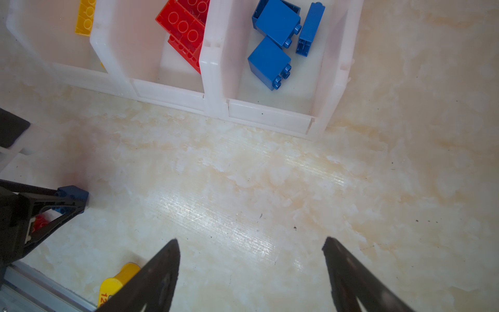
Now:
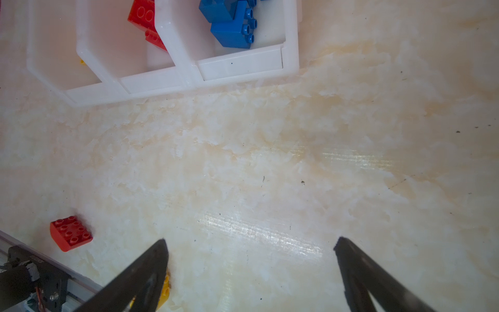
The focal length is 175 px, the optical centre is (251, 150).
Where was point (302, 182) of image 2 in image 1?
[295, 227]
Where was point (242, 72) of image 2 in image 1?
[269, 124]
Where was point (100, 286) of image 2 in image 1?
[53, 282]
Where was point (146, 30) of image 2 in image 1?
[173, 36]
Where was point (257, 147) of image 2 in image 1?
[261, 186]
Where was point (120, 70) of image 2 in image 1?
[134, 68]
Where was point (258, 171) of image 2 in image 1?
[258, 208]
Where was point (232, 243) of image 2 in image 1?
[218, 266]
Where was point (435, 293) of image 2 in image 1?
out of view
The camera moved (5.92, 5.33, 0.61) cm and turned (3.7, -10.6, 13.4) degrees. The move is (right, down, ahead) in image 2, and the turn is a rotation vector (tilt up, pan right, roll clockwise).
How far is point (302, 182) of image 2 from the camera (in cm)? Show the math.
Same point in image 1: (295, 227)
Lens distortion: small
With the camera's turn undone = (295, 227) rotated by (-3.7, 10.6, -13.4) degrees = (354, 230)
Parallax in x = 354 - 302 = 52 px
Pixels from centre = 354 - 251 = 103 px
Depth = (focal length · move right - pixels from centre · move ahead) / parallax = (175 · 5.92 - 103 · 0.61) / 52 = (1036 - 62.83) / 52 = 973.17 / 52 = 18.7 cm
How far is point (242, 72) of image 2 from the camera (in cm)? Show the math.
Same point in image 1: (269, 124)
Lens distortion: small, but non-square pixels can throw off triangulation
Depth ≈ 18.3 cm
